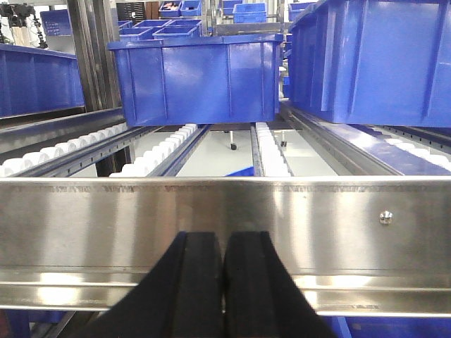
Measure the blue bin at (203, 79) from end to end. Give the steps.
Actual size: about 31.5 cm
Opposite edges: (120, 83), (277, 77)
Size in the image = sqrt((277 - 120)^2 + (83 - 77)^2) = 157 px
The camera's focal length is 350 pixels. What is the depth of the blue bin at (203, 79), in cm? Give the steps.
Distance = focal length * actual size / size in the image = 350 * 31.5 / 157 = 70.2 cm
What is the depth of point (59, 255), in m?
0.254
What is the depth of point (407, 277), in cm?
23.3
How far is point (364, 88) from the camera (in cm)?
46.0
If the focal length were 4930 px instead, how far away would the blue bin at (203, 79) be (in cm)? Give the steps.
Distance = focal length * actual size / size in the image = 4930 * 31.5 / 157 = 989.1 cm
